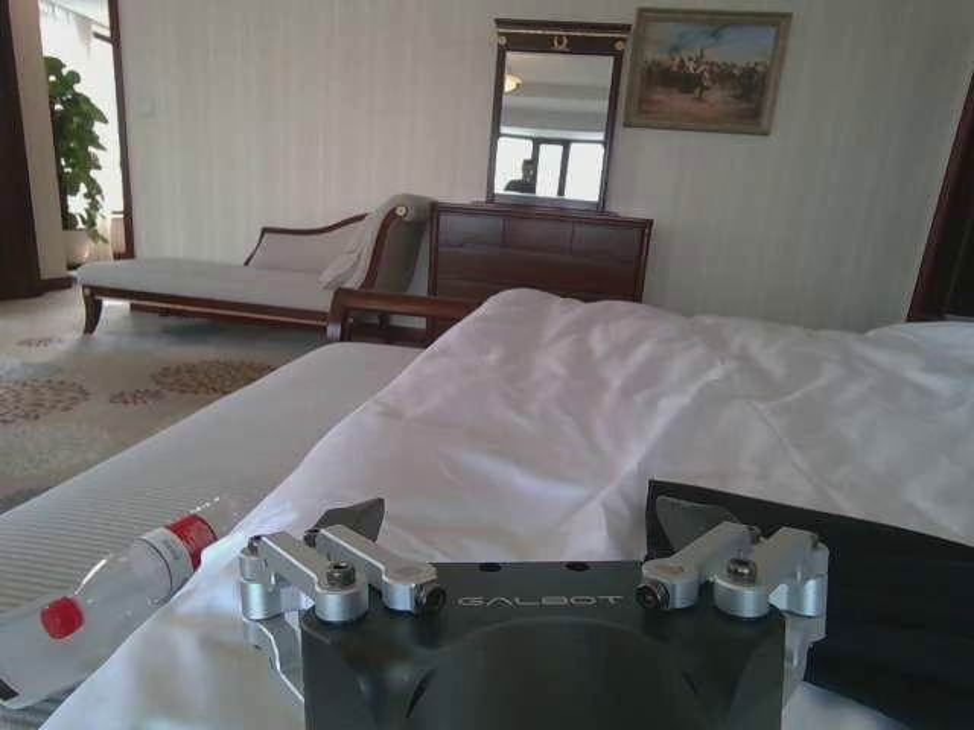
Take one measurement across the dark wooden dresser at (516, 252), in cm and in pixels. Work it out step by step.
Actual size ≈ 112.5 cm
Endpoints: (432, 251), (646, 256)
Size in pixels = √((646 - 432)² + (256 - 251)²) = 214 px
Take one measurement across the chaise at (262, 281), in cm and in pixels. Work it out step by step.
Actual size ≈ 189.3 cm
Endpoints: (86, 321), (419, 247)
Size in pixels = √((419 - 86)² + (321 - 247)²) = 341 px
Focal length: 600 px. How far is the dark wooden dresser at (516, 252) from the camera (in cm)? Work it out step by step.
Distance from the camera = focal length · actual size / size in pixels = 600 · 112.5 / 214 = 315.4 cm
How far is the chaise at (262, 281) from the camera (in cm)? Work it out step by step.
Distance from the camera = focal length · actual size / size in pixels = 600 · 189.3 / 341 = 333.1 cm
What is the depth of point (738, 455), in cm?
62.9
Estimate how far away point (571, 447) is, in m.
0.626
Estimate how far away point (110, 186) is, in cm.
491.5
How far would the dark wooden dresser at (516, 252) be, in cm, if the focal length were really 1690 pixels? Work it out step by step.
Distance from the camera = focal length · actual size / size in pixels = 1690 · 112.5 / 214 = 888.4 cm
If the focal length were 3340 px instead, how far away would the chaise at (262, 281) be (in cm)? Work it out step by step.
Distance from the camera = focal length · actual size / size in pixels = 3340 · 189.3 / 341 = 1854.1 cm
